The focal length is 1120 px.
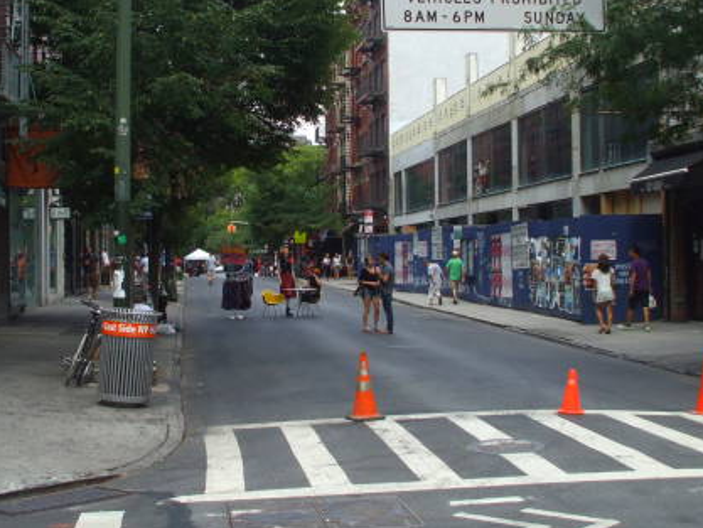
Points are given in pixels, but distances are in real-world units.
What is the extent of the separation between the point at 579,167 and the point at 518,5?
19.7 m

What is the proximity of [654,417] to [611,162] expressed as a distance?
768 inches

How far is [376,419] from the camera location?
12.7 metres

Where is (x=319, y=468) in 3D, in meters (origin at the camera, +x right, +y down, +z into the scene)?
(-0.29, 1.82, 10.06)

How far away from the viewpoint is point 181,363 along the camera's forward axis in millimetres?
19597

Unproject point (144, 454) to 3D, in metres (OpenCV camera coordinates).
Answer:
(-2.06, 1.89, 11.04)

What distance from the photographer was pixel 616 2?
16.1 metres

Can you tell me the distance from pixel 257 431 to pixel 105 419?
6.04ft

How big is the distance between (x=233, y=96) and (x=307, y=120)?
8.40 m

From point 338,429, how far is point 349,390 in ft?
10.6

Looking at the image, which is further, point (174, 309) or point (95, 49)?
point (174, 309)

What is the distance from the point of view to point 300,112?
26.6 m

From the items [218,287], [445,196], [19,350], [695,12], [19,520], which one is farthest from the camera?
[218,287]

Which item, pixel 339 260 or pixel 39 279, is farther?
pixel 339 260

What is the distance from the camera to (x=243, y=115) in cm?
2046

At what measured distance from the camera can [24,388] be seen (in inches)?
570

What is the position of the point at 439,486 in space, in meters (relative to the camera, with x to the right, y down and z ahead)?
(0.69, 1.77, 9.09)

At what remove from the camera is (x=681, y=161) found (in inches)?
1029

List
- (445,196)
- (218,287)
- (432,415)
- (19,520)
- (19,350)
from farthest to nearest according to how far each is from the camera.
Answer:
(218,287) > (445,196) > (19,350) > (432,415) > (19,520)

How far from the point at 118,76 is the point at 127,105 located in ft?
1.30

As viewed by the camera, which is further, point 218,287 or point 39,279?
point 218,287

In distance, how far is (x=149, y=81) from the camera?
17.6 metres

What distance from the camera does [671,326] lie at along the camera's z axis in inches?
1051
